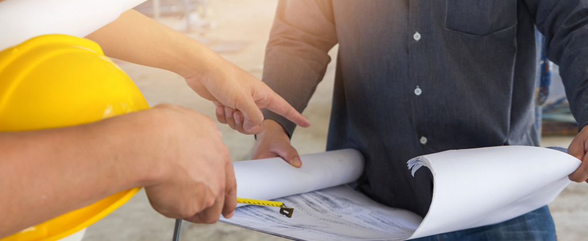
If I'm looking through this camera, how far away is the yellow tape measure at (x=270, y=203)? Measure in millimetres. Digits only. 921
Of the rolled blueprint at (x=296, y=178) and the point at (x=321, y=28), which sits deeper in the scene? point at (x=321, y=28)
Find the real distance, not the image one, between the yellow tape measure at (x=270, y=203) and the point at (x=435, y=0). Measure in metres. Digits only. 0.470
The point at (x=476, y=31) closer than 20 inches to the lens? no
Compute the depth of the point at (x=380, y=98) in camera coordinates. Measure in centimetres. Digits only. 117.5
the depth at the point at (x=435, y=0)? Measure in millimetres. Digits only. 1092
